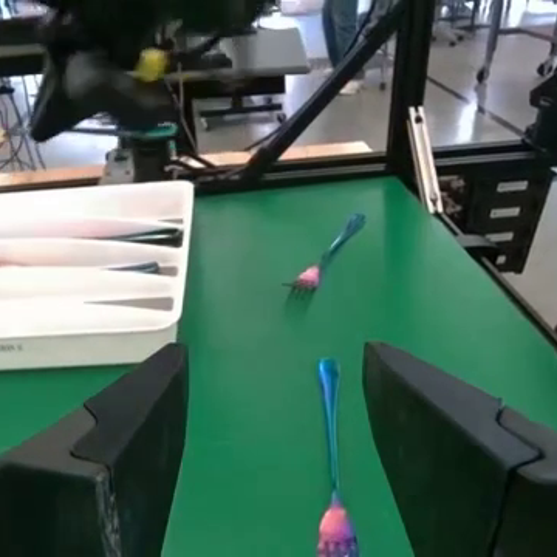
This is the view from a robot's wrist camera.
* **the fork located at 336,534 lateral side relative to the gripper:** Right.
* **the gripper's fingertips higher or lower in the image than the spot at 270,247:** Lower.
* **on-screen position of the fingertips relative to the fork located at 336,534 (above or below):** Above.
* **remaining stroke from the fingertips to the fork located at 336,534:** 140 millimetres.
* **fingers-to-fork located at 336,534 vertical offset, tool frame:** Down by 195 millimetres.
